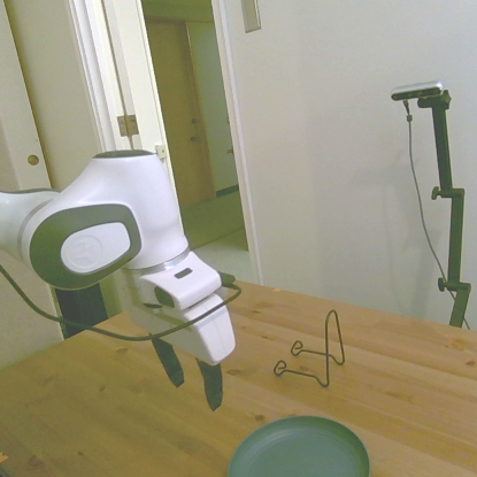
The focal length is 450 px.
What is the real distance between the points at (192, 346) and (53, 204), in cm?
22.9
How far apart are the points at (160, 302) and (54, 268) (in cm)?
12.8
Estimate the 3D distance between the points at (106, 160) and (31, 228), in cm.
10.3
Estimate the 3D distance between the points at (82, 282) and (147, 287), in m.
0.084
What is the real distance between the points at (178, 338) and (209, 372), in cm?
6.0
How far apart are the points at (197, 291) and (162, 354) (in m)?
0.187
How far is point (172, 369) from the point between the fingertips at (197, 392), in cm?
4.9
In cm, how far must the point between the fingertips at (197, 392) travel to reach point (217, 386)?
6.1
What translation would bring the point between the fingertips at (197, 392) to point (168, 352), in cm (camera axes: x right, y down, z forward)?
-4.2, -5.5, 0.6
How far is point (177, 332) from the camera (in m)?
0.565
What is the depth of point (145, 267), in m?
0.524
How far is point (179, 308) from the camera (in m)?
0.504
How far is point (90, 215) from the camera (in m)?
0.457
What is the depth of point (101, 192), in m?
0.477
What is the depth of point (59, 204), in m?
0.466
